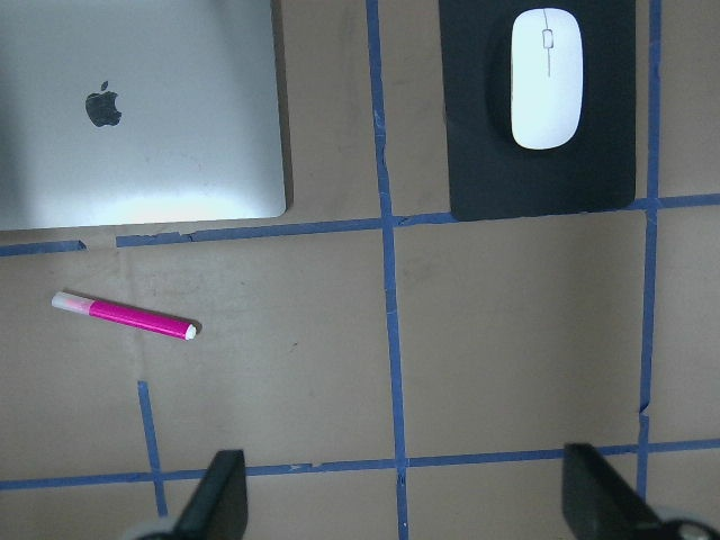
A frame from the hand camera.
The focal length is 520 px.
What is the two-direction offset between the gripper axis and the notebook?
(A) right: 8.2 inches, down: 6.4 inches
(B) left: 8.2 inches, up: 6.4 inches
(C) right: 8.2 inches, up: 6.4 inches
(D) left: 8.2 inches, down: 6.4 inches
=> (B)
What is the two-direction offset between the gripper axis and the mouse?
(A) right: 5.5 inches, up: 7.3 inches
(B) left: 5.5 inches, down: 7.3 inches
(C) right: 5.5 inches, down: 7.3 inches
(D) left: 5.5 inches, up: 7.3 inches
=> (A)
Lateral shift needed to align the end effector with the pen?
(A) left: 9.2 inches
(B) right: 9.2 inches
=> (A)
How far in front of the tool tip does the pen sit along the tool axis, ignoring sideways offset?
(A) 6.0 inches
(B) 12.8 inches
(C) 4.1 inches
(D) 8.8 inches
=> (B)
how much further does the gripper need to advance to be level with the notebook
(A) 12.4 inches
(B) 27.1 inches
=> (A)
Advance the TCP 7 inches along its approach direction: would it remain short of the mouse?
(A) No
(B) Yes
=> (B)
